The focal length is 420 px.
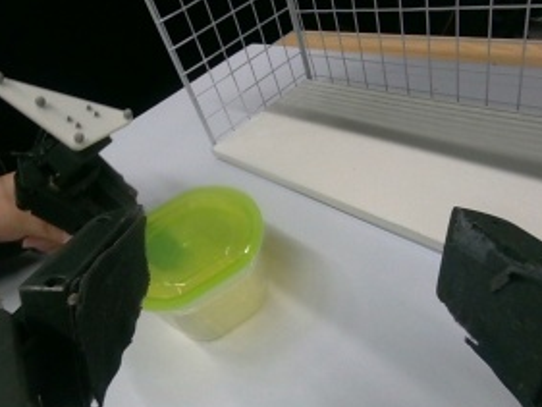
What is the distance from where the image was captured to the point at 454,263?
95mm

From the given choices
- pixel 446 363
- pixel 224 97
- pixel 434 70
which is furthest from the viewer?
pixel 224 97

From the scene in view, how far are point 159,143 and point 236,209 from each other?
0.932ft

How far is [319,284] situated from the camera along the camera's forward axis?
0.289 m

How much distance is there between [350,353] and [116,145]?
444mm

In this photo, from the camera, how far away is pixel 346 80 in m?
0.499

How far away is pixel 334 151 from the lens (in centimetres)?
37.9

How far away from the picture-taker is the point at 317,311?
0.273 m

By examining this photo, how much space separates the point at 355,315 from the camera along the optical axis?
0.861 ft

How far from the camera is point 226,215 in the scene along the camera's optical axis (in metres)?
0.289

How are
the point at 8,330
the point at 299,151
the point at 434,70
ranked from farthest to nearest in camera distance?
the point at 434,70, the point at 299,151, the point at 8,330

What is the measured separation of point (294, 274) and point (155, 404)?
0.125m

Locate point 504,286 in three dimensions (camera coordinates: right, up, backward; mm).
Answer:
(42, -15, -77)

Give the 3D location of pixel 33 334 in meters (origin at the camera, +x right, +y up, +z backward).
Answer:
(-0.037, -0.020, -0.062)

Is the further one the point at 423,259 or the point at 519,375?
the point at 423,259

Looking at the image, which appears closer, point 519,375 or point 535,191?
point 519,375

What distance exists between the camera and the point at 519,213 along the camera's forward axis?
27.0 cm

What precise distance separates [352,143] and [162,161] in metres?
0.228

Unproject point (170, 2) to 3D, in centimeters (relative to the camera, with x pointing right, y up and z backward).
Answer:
(-30.4, 60.6, -126.4)

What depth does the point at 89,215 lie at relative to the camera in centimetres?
31.3

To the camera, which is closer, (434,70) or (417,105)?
(417,105)

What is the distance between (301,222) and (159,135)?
288 millimetres

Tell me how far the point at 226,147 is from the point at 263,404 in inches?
10.73
